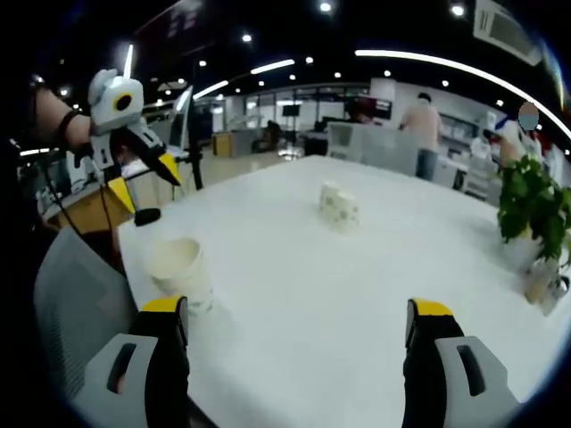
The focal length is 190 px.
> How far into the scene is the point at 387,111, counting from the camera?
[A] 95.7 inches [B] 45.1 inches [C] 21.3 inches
[A]
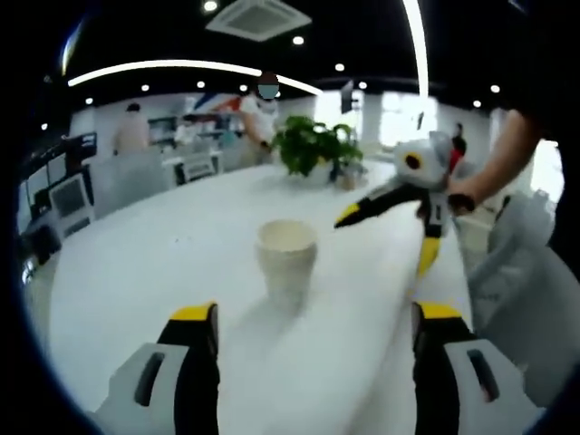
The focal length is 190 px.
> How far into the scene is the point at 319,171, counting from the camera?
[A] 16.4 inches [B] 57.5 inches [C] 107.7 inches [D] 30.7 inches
[D]
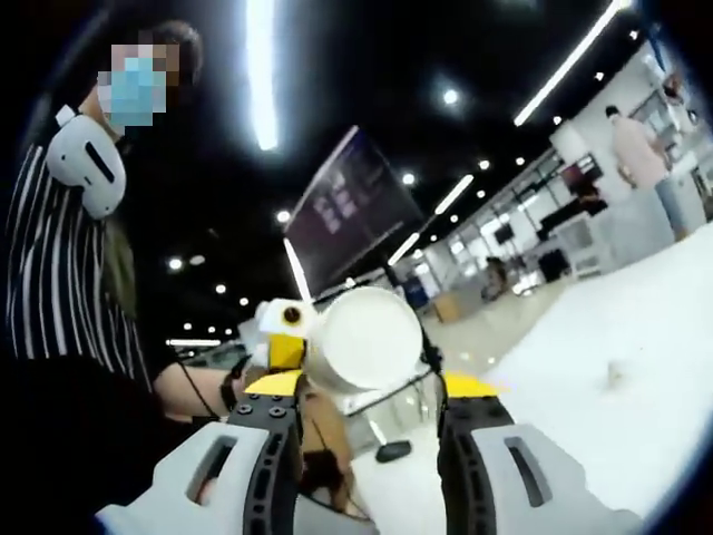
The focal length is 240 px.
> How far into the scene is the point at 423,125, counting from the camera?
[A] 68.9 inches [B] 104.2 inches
[B]
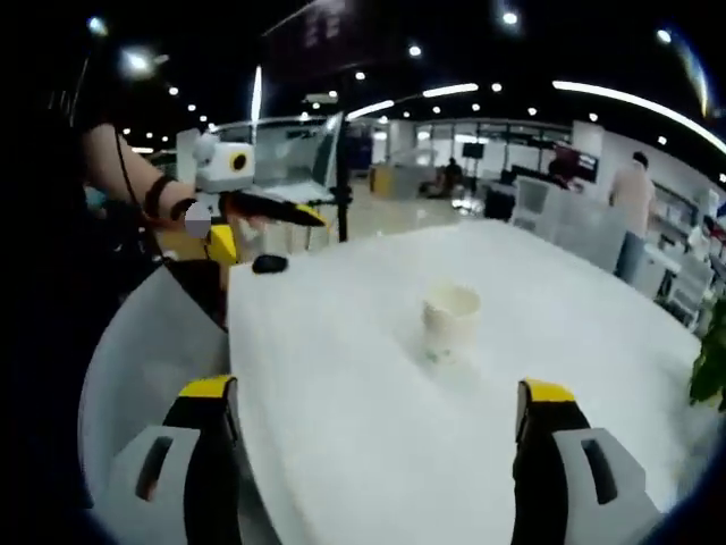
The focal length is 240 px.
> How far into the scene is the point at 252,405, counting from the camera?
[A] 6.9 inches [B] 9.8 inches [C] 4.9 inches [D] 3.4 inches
[B]
